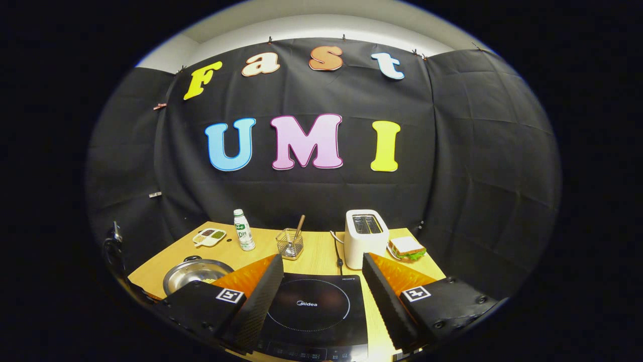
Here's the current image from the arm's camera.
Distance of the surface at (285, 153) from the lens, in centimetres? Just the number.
84.2

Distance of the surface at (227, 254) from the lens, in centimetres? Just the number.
54.8

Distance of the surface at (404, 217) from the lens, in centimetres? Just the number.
94.1

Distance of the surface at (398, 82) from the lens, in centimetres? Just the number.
74.5

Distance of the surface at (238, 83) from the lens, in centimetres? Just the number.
67.2

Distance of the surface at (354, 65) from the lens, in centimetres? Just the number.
72.1

